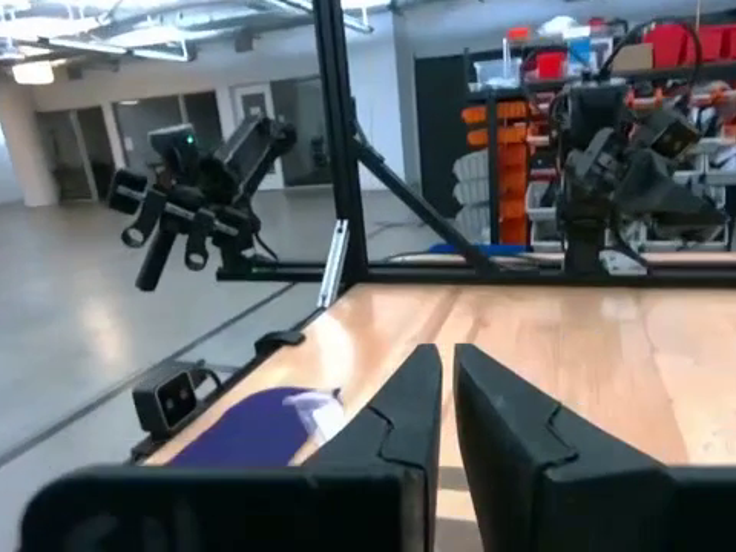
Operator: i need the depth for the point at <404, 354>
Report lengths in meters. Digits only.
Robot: 0.55
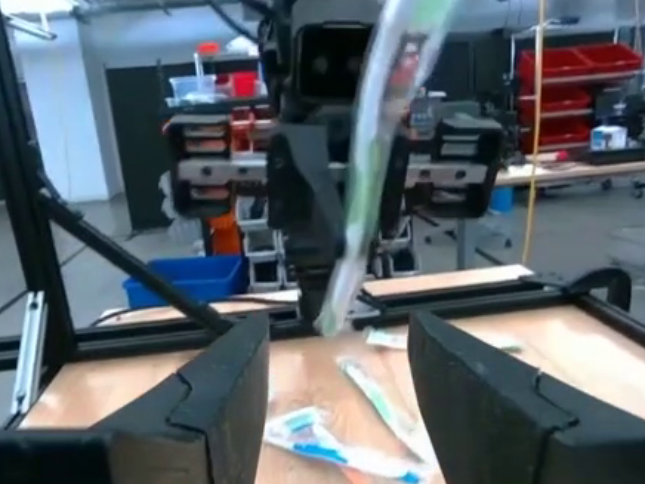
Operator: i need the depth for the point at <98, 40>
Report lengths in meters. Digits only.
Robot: 4.68
